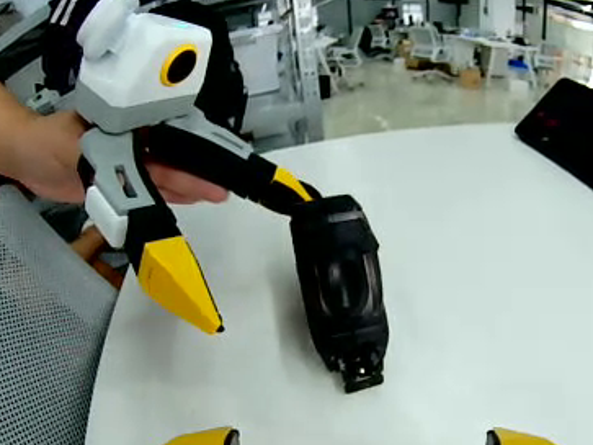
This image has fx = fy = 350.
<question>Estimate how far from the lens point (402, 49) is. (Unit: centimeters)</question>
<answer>459.1 cm</answer>
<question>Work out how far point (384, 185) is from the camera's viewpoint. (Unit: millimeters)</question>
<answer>395 mm</answer>
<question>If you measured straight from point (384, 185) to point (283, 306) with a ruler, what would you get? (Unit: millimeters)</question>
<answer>207 mm</answer>
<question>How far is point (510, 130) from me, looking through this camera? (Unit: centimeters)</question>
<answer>51.6 cm</answer>
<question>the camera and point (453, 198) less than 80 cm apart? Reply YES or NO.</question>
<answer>YES</answer>
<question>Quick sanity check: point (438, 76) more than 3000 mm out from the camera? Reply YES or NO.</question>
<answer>YES</answer>
